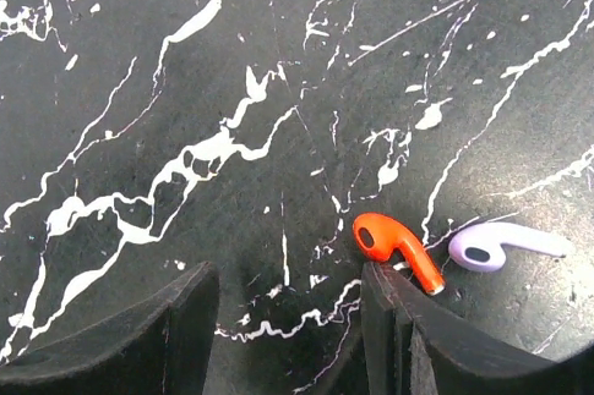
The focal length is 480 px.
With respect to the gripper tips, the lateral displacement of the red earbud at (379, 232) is 2.8 cm right.
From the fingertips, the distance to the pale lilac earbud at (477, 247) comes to 5.6 cm.
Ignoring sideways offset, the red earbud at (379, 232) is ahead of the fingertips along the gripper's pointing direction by 0.7 cm.
